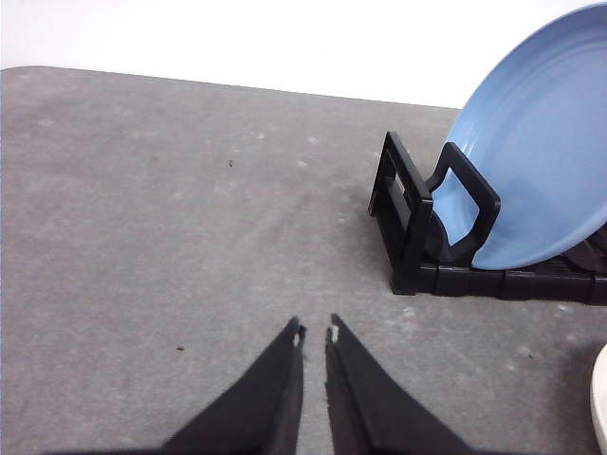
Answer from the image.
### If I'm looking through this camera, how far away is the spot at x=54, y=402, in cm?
Roughly 21.5 centimeters.

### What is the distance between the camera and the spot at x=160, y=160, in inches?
Roughly 17.6 inches.

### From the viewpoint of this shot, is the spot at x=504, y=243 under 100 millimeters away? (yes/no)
No.

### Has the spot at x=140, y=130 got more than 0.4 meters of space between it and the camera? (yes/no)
Yes.

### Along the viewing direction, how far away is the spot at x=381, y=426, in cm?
Roughly 7.4 centimeters.

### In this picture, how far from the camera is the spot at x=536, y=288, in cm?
Roughly 32.3 centimeters.

